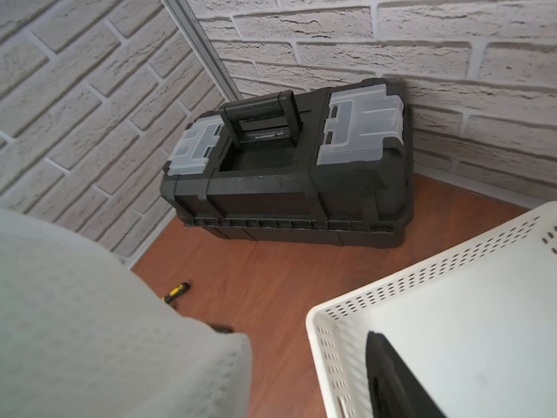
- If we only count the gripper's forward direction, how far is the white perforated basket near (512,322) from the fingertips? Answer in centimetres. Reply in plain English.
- In the pointing direction, the distance still to close between the jaws and the white perforated basket near (512,322) is 15.6 centimetres.
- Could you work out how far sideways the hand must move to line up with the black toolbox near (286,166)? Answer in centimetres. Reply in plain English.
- The left/right gap between the gripper fingers and the black toolbox near (286,166) measures 3.6 centimetres left.
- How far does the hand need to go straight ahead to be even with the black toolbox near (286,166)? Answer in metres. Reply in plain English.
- In the pointing direction, the distance still to close between the jaws and the black toolbox near (286,166) is 0.279 metres.
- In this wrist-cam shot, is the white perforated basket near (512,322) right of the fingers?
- Yes.
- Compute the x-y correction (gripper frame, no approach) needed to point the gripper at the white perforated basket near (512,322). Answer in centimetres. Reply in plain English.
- To line the gripper up with the white perforated basket near (512,322) in its own frame, it should move 25.3 centimetres right and 16.7 centimetres down.
